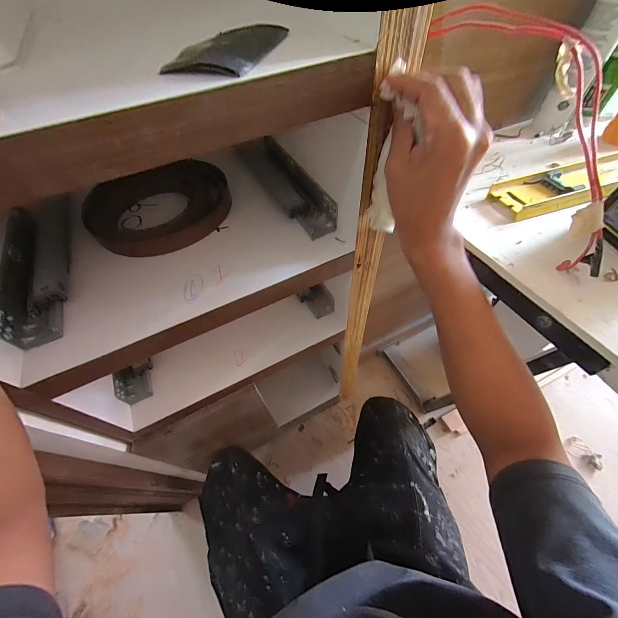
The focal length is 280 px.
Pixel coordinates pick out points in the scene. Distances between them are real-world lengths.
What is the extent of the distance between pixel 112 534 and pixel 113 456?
562mm

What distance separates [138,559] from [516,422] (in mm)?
1018

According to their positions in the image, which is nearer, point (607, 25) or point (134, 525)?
point (607, 25)

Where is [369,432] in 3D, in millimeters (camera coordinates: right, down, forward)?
(137, 280, 640)

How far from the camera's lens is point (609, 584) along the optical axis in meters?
0.18

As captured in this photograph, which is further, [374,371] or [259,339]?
[374,371]

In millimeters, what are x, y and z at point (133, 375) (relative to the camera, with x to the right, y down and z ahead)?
(-331, 125, 532)

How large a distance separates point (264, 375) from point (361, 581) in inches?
21.83

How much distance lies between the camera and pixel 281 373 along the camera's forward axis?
0.91m

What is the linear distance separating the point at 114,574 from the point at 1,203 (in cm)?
102.2

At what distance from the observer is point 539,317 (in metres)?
0.27

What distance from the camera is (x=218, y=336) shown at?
561 mm

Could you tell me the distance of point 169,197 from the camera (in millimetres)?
497

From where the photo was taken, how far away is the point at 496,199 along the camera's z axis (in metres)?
0.35

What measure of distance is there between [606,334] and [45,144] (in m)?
0.43

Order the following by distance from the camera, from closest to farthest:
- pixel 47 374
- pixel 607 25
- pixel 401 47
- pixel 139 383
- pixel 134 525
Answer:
pixel 401 47 → pixel 47 374 → pixel 607 25 → pixel 139 383 → pixel 134 525

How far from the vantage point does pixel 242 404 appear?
1.879ft

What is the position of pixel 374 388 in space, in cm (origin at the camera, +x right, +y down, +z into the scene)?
(23.1, 28.2, 100.1)

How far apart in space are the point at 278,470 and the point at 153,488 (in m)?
0.37

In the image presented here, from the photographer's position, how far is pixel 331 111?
245 mm

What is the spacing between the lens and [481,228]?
1.079 ft

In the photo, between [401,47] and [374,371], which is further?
[374,371]

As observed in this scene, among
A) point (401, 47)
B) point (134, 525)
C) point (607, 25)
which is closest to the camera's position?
point (401, 47)
